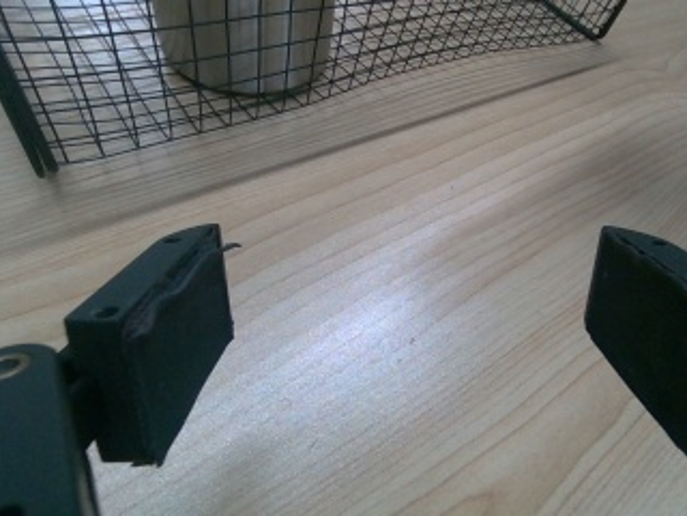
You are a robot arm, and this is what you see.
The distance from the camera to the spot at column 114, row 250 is 17.7 centimeters.
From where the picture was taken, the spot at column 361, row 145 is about 22.9 centimeters away.
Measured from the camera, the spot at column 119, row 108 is 22.0 centimeters away.
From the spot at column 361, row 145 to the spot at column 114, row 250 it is 11.9 centimeters.
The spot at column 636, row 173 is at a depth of 24.9 centimeters.
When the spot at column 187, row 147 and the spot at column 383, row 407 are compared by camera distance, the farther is the spot at column 187, row 147.
